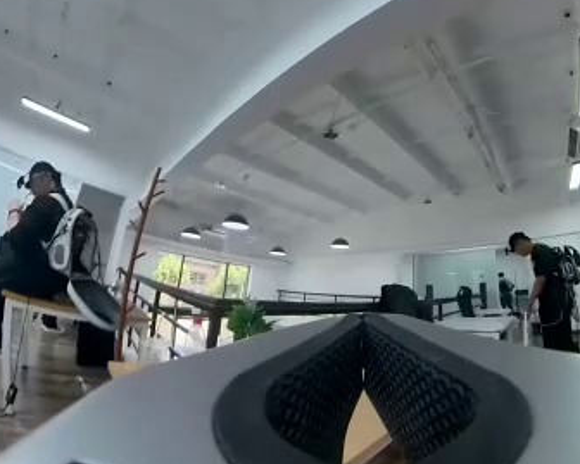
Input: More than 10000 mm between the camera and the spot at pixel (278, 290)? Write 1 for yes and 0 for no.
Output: 0
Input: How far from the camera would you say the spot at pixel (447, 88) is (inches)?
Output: 92.0 in
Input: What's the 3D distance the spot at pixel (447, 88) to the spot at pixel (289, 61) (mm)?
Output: 2235 mm
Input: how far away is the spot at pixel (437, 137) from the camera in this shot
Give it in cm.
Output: 378.5 cm
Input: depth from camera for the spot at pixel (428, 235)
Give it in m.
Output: 6.056 m
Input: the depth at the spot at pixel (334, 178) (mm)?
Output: 6250 mm
